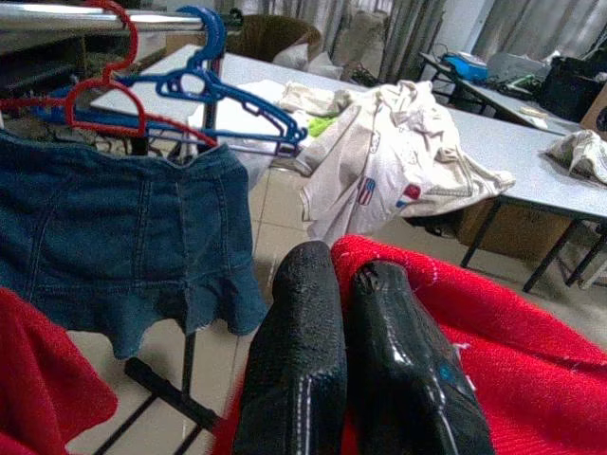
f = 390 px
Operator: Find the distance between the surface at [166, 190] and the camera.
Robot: 0.461 m
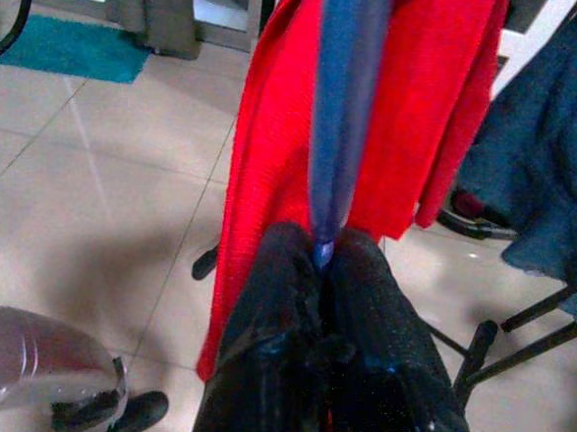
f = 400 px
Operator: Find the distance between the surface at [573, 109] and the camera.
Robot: 0.505 m
